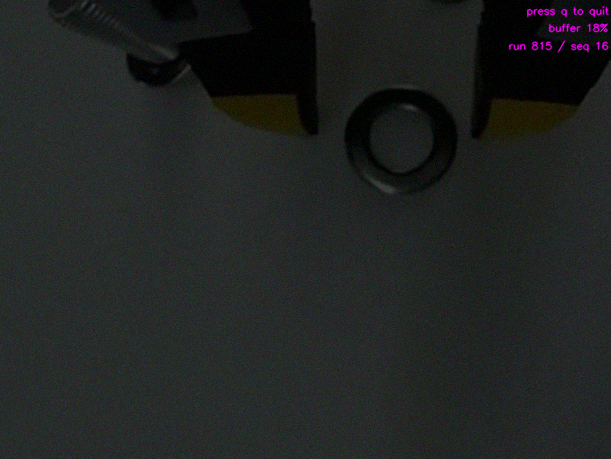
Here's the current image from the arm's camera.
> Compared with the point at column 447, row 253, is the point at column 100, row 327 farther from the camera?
Yes
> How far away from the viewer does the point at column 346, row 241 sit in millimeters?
135mm
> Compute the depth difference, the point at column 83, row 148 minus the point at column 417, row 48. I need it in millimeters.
33mm
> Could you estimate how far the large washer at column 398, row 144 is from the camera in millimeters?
128mm
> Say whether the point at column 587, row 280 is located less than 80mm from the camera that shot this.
No
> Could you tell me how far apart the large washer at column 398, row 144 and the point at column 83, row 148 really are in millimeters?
131mm
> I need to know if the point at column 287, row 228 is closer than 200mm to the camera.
Yes
